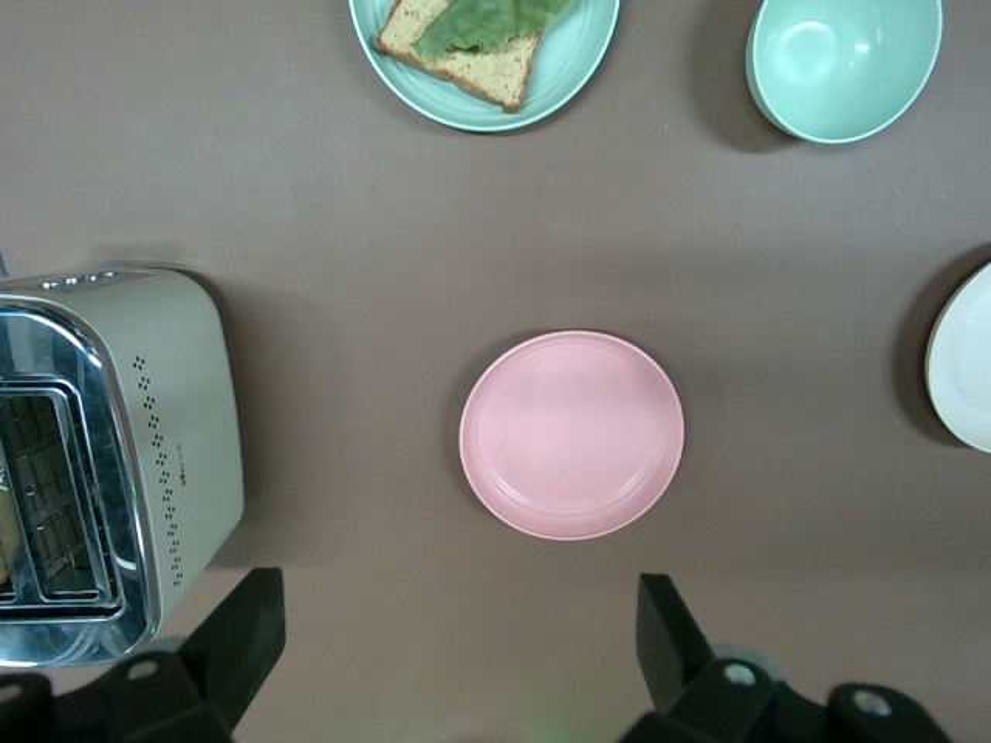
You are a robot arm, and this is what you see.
Q1. How big is the gap between the gripper tips and the blue plate at (573, 47)?
[1] 11.8 cm [2] 18.2 cm [3] 28.1 cm [4] 43.3 cm
A1. 4

